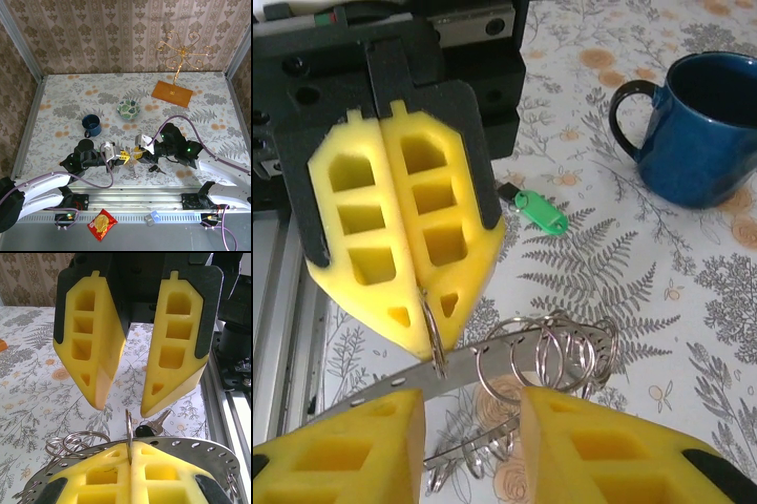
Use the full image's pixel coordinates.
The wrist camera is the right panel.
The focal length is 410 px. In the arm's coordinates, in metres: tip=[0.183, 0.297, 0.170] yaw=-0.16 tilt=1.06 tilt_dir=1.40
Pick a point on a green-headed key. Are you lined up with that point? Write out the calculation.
Green-headed key: pixel (538, 209)
Spot straight below the gripper: (468, 487)
Offset right in the picture: about 0.059 m
Offset up in the picture: about 0.190 m
Picture right, in the arm's axes = (cos(yaw), sin(yaw)) = (cos(-0.16), sin(-0.16)) = (0.987, -0.159)
Picture up, in the arm's axes = (-sin(yaw), cos(yaw)) = (0.159, 0.987)
Move = offset right * picture right + offset up * picture up = 0.059 * (0.987, -0.159) + 0.190 * (0.159, 0.987) = (0.088, 0.178) m
Target = tip + move = (0.183, 0.297) + (0.088, 0.178) = (0.271, 0.475) m
Distance to move = sqrt(0.088^2 + 0.178^2) = 0.199 m
Lined up (within 0.02 m)? 0.199 >= 0.02, so no
